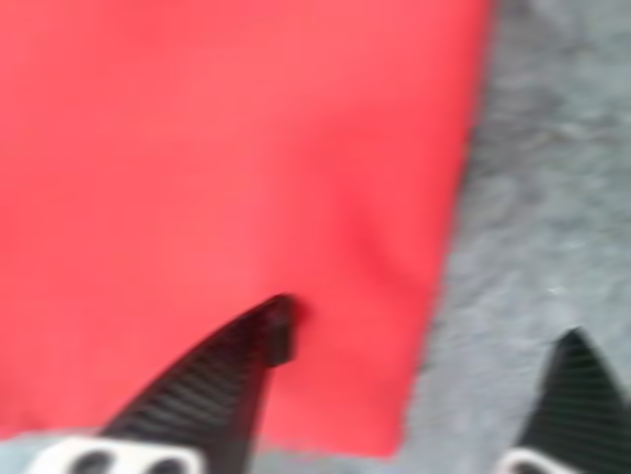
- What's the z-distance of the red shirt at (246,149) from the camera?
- Roughly 0.124 m from the viewpoint.
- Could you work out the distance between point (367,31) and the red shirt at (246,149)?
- My estimate is 0.045 m.
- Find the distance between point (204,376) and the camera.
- I'd estimate 0.097 m.
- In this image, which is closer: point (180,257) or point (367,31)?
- Going with point (367,31).
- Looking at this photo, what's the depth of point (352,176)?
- I'd estimate 0.126 m.
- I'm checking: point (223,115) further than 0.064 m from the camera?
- Yes
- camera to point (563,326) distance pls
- That's 0.150 m.
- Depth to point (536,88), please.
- Around 0.122 m.
